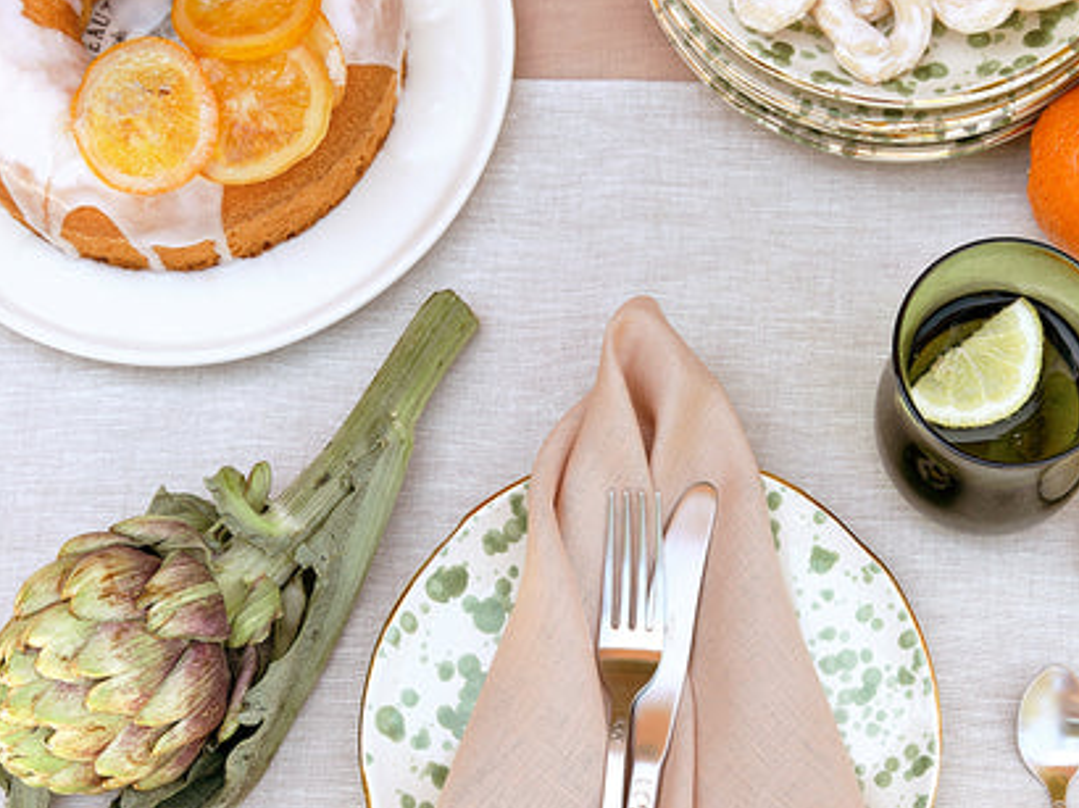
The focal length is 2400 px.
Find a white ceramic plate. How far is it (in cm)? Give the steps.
Position in the image: (477, 614)
Opposite edges: (367, 677), (930, 667)
Size in pixels = sqrt((930 - 367)^2 + (677 - 667)^2) = 563 px
Actual size: about 19.8 cm
Depth = focal length * actual size / size in pixels = 2400 * 19.8 / 563 = 84.4 cm
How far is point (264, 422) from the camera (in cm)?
90.5
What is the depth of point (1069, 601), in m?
0.874
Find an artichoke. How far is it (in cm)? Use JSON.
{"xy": [167, 740], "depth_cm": 81.6}
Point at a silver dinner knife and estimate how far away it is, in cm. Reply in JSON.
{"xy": [659, 730], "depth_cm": 82.7}
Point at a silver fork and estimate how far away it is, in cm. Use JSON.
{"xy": [625, 685], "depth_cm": 83.2}
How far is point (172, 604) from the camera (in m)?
0.817
